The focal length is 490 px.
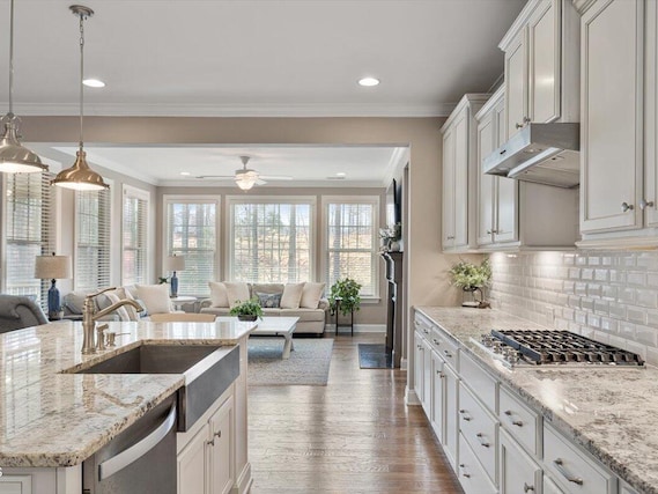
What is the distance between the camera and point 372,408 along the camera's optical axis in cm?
439

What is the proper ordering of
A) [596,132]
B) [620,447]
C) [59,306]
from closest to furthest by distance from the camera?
[620,447] → [596,132] → [59,306]

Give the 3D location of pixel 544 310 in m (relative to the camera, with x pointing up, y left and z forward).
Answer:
(-0.39, -1.33, 3.03)

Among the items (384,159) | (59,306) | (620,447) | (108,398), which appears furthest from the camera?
(384,159)

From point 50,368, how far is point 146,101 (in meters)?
3.15

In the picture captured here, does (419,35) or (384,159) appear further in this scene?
(384,159)

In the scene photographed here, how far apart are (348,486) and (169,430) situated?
170 centimetres

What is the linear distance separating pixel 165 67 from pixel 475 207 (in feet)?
8.17

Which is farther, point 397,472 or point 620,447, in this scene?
point 397,472

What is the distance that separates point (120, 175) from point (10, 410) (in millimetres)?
7206

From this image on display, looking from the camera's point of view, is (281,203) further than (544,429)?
Yes

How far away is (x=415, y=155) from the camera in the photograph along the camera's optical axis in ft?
14.6

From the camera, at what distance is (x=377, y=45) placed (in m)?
3.22

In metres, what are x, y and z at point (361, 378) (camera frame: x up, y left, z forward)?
(-1.47, -0.36, 5.46)

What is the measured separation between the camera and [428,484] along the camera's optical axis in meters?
2.95

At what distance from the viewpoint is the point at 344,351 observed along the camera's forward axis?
279 inches

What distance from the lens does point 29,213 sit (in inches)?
223

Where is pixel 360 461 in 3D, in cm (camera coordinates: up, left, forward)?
(-143, -21, 327)

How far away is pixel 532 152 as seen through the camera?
210cm

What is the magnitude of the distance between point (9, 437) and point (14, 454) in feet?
0.30

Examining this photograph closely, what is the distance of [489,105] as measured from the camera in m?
3.19

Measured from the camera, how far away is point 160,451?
1.68m

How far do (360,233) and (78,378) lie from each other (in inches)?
304
